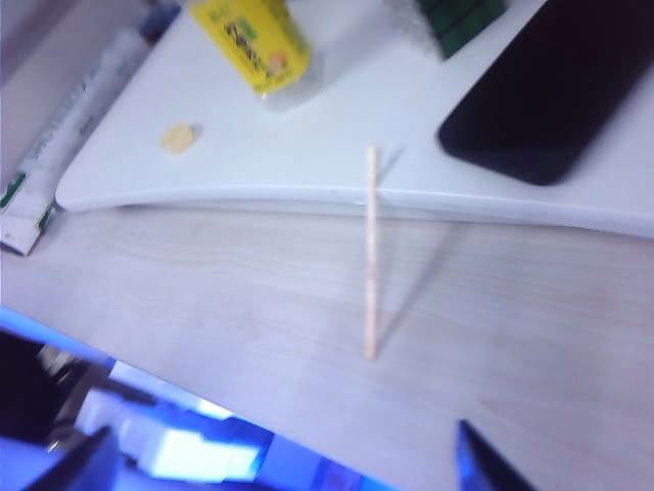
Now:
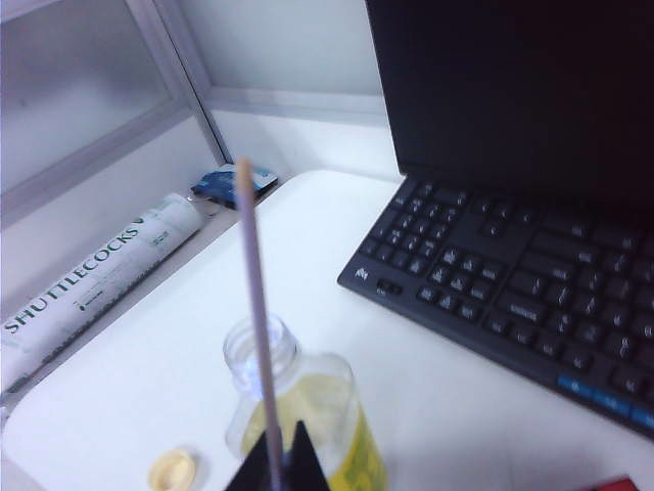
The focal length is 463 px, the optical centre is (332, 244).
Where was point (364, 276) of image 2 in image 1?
out of view
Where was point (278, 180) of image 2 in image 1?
out of view
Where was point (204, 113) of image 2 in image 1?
out of view
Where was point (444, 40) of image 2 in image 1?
out of view
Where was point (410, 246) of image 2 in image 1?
out of view
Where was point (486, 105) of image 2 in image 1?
out of view
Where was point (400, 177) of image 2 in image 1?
out of view
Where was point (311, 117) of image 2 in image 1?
out of view
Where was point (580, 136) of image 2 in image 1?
out of view
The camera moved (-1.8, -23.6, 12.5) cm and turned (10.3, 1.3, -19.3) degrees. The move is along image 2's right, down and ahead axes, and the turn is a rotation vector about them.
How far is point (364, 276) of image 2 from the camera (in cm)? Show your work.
Match in image 1: out of view, so can't triangulate
Estimated depth ≈ 44.2 cm
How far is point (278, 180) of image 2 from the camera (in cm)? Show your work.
Match in image 1: out of view, so can't triangulate
Estimated depth ≈ 77.8 cm
